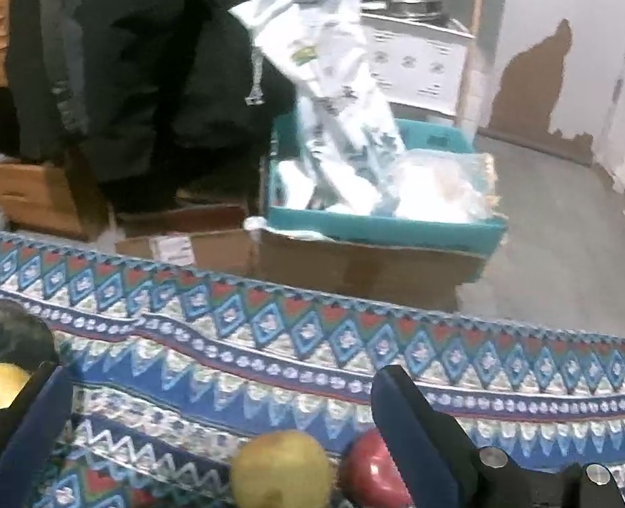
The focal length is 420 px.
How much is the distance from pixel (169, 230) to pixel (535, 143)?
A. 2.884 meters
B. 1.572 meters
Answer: B
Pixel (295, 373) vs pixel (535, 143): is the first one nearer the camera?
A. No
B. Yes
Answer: B
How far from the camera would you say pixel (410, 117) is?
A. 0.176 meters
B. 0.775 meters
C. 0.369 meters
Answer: B
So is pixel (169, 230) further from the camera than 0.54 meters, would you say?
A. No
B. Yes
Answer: B
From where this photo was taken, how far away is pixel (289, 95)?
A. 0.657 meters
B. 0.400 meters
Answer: A
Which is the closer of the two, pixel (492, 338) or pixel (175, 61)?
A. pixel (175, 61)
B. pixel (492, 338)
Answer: B
